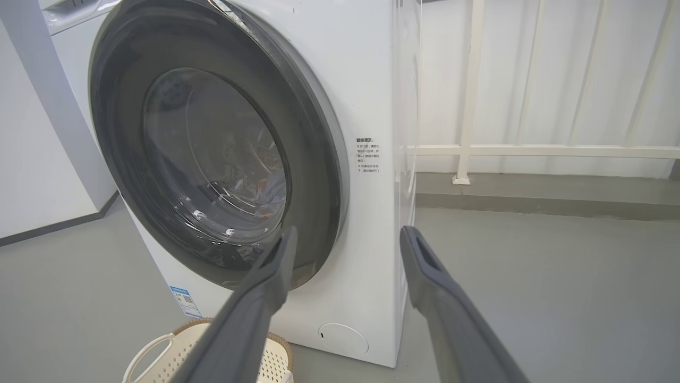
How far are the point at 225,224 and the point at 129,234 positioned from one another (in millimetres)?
1022

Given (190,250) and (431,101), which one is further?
(431,101)

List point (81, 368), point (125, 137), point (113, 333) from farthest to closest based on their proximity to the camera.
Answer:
point (113, 333) → point (81, 368) → point (125, 137)

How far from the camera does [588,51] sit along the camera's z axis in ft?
2.68

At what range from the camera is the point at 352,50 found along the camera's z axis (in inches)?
10.89

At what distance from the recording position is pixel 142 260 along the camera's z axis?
38.06 inches

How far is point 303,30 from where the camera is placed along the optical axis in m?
0.28

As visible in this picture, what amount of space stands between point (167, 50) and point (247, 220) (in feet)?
0.96

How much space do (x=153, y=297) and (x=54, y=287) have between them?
0.45m

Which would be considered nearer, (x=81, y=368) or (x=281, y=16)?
(x=281, y=16)

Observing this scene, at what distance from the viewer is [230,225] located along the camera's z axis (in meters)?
0.48

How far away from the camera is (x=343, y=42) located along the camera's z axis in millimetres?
276

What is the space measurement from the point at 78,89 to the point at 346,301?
1.948 ft

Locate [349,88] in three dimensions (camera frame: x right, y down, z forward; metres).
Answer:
(0.010, -0.118, 0.294)

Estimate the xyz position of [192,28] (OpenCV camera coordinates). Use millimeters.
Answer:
(-168, -185, 285)

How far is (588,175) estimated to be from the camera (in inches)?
40.58

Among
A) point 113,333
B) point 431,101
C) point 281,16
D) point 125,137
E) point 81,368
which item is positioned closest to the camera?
point 281,16

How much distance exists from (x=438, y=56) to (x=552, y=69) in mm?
391

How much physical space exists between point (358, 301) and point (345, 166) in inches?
9.59

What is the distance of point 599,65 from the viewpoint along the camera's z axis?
0.82 m

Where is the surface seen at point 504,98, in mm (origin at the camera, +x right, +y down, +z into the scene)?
(608, -347, 943)

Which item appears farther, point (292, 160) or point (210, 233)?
point (210, 233)

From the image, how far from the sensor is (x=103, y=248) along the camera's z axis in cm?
108.2
